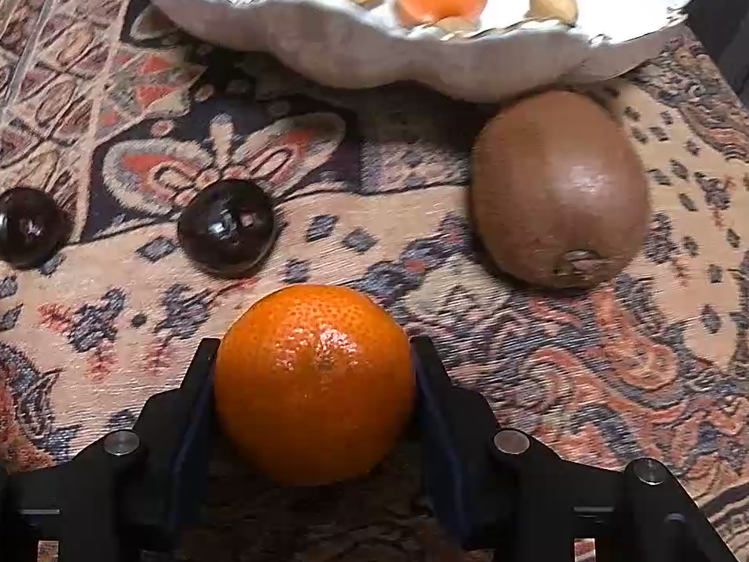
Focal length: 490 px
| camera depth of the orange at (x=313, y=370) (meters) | 0.092 |
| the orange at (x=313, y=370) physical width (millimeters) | 42 |
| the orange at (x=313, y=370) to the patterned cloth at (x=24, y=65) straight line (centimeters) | 20.8 |
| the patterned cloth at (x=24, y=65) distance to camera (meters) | 0.200 |
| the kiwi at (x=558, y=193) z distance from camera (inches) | 4.5 |
